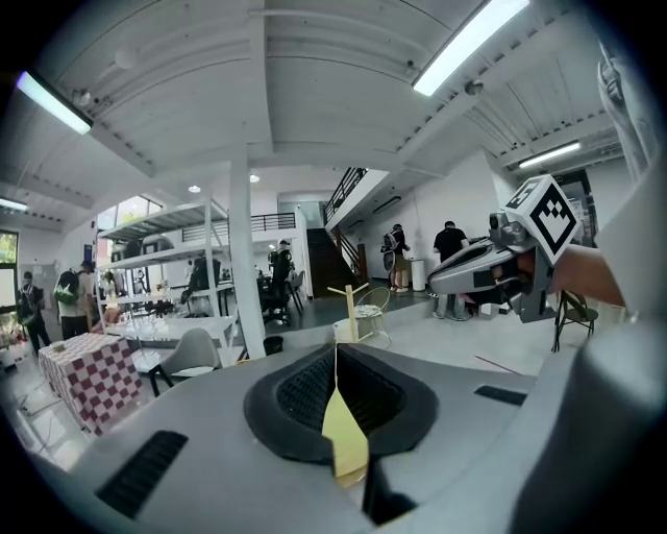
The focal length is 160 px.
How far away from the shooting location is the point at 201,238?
5446 millimetres

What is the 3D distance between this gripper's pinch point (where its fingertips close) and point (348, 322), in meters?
1.843

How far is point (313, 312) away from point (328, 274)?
1977mm

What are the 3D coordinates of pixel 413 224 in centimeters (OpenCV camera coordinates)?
(199.8, -105.9, 370.1)

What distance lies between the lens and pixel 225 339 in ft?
4.113

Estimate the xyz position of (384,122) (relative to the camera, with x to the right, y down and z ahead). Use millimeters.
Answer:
(633, -1852, 1556)

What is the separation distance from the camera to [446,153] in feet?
6.813

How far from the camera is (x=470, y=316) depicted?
6.692ft

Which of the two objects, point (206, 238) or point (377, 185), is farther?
point (377, 185)

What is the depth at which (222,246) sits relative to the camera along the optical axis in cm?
150.0

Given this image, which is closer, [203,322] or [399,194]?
[203,322]

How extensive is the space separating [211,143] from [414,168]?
319.5cm

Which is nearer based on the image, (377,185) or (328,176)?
(377,185)

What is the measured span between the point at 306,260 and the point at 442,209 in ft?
10.526

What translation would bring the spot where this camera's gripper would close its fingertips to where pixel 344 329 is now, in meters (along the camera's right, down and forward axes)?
(0.101, 0.666, 1.610)

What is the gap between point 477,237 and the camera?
218.1 cm

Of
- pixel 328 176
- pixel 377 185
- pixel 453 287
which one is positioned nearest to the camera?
pixel 453 287

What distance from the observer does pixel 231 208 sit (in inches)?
63.69

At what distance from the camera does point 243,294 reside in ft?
5.443

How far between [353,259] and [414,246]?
5.941ft

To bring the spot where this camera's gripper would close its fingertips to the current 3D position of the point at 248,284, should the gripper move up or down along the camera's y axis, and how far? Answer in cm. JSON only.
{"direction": "down", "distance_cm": 15.6}

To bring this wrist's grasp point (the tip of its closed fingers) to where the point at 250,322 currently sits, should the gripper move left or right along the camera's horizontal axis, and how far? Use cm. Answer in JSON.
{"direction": "left", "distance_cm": 100.9}

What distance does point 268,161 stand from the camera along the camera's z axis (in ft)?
5.925

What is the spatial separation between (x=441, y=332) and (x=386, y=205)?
3.188m

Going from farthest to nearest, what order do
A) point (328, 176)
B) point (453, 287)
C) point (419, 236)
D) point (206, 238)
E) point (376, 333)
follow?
point (328, 176) → point (419, 236) → point (376, 333) → point (206, 238) → point (453, 287)

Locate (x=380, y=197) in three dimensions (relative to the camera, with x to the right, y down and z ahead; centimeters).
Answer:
(128.5, -191.8, 409.3)

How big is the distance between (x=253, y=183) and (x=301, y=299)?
5892mm
